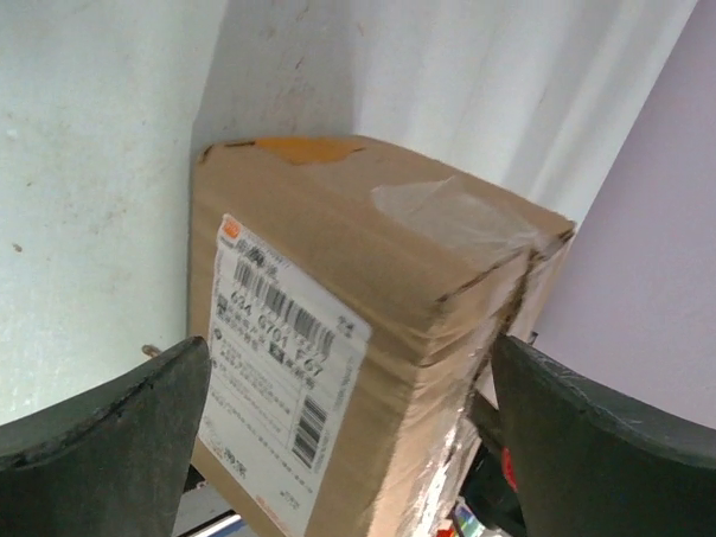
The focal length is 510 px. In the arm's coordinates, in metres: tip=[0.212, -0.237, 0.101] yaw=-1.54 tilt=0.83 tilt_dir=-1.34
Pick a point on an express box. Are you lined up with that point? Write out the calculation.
Express box: pixel (350, 321)
Where the gripper would land if lowered straight down: (340, 339)
Error right in the image ≈ 0.003 m
Error up in the image ≈ 0.006 m
Image right, in the arm's axes = (cos(yaw), sin(yaw)) = (cos(-1.54), sin(-1.54)) = (0.031, -1.000)
Image up, in the arm's axes = (-sin(yaw), cos(yaw)) = (1.000, 0.031)
Move = error right · image right + error up · image up = 0.003 · (0.031, -1.000) + 0.006 · (1.000, 0.031) = (0.006, -0.003) m
Target = tip + move = (0.212, -0.237) + (0.006, -0.003) = (0.218, -0.240) m
Length of the move = √(0.006² + (-0.003)²) = 0.007 m
Lined up (within 0.02 m)? 0.007 < 0.02, so yes
